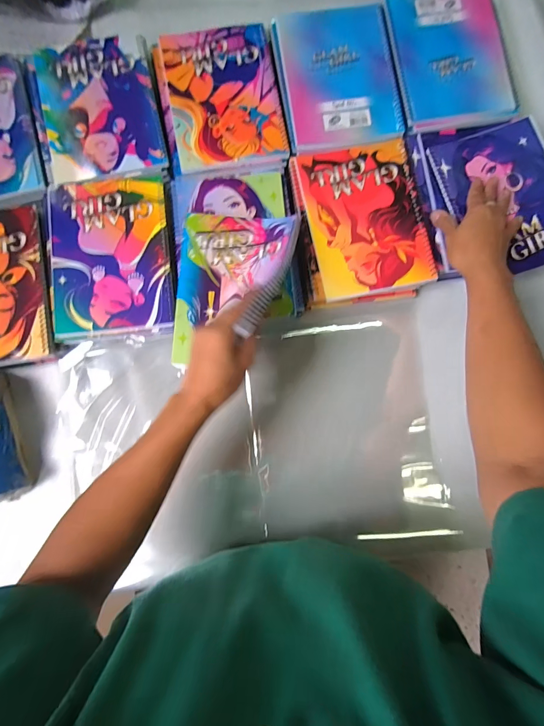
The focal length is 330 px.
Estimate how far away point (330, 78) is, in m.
0.45
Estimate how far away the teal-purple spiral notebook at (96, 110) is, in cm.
44.6
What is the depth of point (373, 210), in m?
0.43
